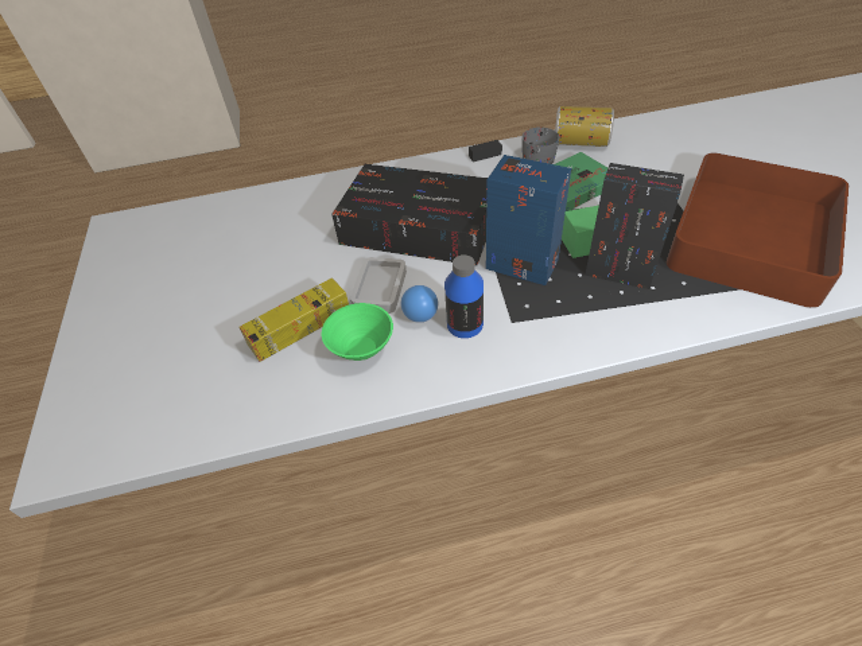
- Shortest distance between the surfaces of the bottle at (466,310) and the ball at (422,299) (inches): 0.6
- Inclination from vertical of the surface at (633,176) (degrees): 89
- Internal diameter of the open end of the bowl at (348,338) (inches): 3.8
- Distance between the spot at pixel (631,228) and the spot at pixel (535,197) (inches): 5.9
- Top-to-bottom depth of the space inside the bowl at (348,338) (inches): 1.6
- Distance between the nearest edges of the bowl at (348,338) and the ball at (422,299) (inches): 1.1
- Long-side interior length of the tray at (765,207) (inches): 10.3
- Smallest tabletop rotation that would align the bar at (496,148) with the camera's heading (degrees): 74
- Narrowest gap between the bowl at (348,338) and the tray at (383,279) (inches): 1.3
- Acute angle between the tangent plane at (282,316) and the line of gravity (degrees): 89
